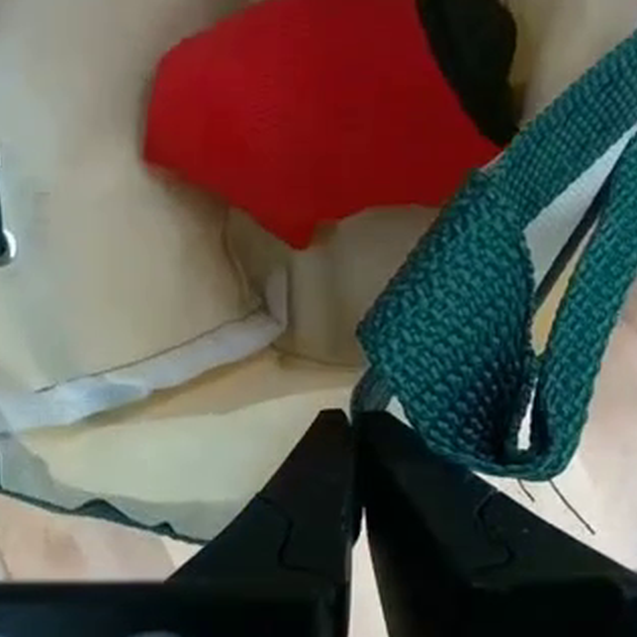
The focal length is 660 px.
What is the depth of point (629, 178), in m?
0.088
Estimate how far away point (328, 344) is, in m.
0.230
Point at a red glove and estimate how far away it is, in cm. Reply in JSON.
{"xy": [312, 122], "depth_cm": 17.2}
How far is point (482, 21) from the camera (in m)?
0.162
